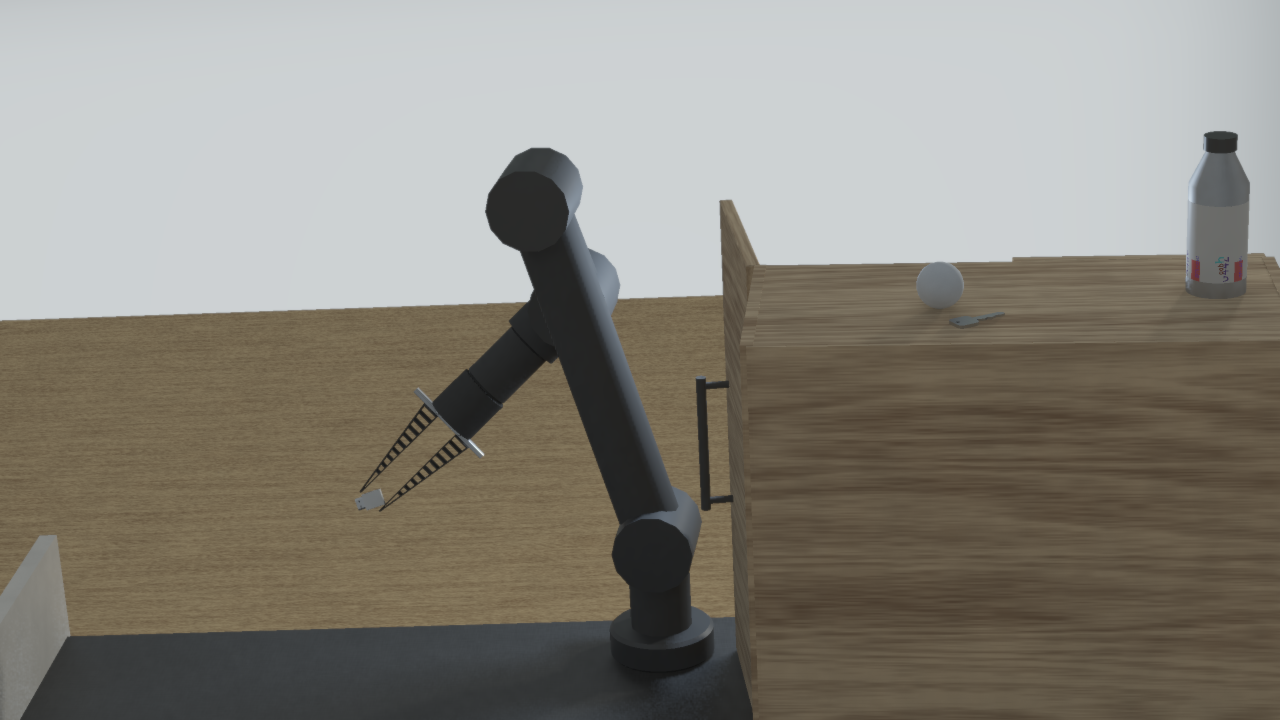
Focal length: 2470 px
| how much farther pixel x=737, y=617 is than the ball at x=940, y=285 (meters) | 0.53 |
| depth to the key at x=972, y=321 (meters) | 2.20 |
| viewer distance to the bottle at x=1218, y=221 (meters) | 2.21 |
| pixel x=729, y=663 to the plug at x=370, y=500 straight line (meters) | 0.44 |
| measured depth of the plug at x=370, y=500 (meters) | 2.78 |
